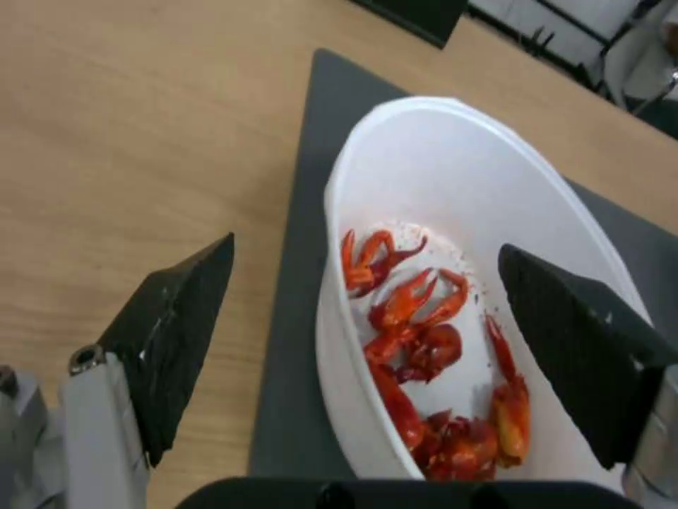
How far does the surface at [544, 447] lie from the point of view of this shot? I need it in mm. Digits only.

240

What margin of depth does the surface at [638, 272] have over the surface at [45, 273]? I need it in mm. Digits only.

247

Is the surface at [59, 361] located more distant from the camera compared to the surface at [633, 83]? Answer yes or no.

No

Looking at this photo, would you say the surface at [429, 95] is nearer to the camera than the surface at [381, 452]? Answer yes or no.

No

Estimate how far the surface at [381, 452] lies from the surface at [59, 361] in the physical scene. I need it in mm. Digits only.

188

